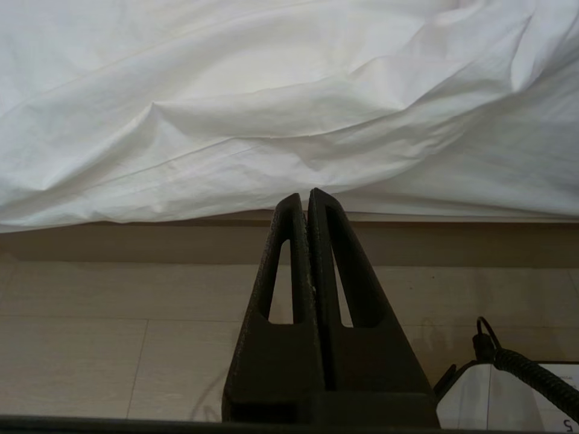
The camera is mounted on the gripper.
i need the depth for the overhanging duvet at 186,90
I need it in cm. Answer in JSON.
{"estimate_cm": 33.8}
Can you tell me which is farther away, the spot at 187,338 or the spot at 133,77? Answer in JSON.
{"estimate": "spot at 187,338"}
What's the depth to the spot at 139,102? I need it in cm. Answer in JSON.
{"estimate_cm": 34.0}
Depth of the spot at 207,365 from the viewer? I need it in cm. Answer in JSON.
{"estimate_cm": 76.2}
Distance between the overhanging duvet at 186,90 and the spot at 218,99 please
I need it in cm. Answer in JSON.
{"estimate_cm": 4.4}
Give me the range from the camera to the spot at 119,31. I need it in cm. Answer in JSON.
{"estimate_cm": 36.0}
